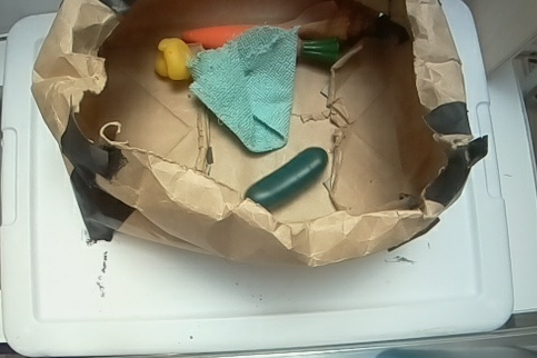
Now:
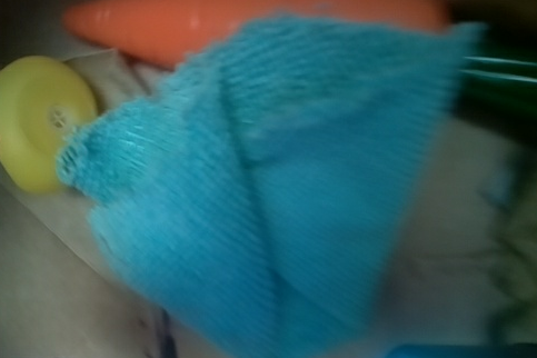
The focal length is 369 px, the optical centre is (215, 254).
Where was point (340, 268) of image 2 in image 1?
[275, 111]
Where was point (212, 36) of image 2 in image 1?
[234, 37]
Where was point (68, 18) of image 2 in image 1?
[183, 33]
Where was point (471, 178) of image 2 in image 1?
[316, 88]
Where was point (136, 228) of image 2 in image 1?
[210, 81]
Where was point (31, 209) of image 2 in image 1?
[156, 96]
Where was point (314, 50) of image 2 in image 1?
[263, 35]
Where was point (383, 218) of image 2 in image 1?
[287, 90]
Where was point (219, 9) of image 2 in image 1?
[236, 31]
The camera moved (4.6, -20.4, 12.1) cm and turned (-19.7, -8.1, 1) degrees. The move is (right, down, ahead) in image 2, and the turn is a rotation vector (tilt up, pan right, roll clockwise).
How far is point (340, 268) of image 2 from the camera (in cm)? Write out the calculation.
Same point in image 1: (275, 111)
Lens distortion: small
Without the rotation = (275, 111) rotated by (19.7, 8.1, -1) degrees = (348, -78)
Disparity in y = -78 - 268 = -346 px
Pixels from centre = -78 - 254 = -332 px
Depth = (focal length · move down - pixels from centre · move ahead) / disparity = (369 · (-20.4) - (-332) · 12.1) / (-346) = (-7527.6 - (-4017.2)) / (-346) = -3510.4 / (-346) = 10.1 cm
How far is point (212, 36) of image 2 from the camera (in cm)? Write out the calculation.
Same point in image 1: (234, 37)
Lens distortion: too large to triangulate
Depth ≈ 8.1 cm
